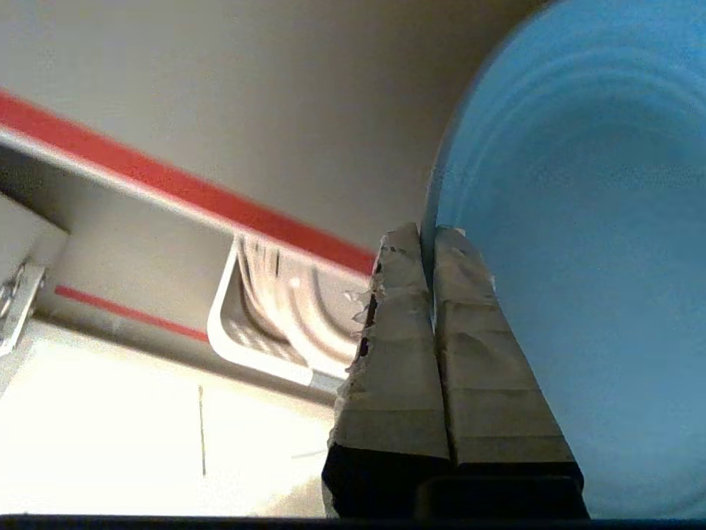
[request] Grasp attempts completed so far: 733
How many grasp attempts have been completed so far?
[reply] 733 grasp attempts
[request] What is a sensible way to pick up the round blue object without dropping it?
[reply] Grip its rim firmly, keep it level
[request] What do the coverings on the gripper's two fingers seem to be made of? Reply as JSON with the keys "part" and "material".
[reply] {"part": "finger coverings", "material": "tape"}
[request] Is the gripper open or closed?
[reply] Closed, or nearly so
[request] Depth to the spot near (x=650, y=258), please. Use centimetres.
[reply] The camera is 17.3 centimeters from the spot near (x=650, y=258).
